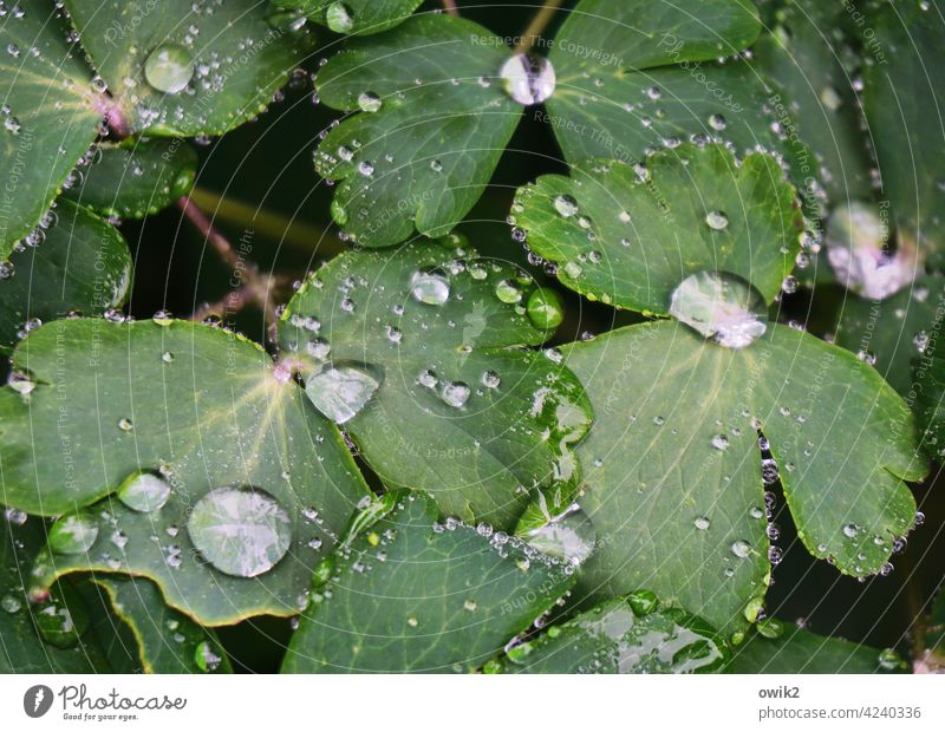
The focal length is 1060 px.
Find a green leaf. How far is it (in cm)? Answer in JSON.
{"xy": [715, 461], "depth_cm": 8.4}
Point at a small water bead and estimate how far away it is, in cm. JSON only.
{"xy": [240, 530], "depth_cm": 8.1}
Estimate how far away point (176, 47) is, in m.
0.081
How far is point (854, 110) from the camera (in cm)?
8.8
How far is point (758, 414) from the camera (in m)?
0.085
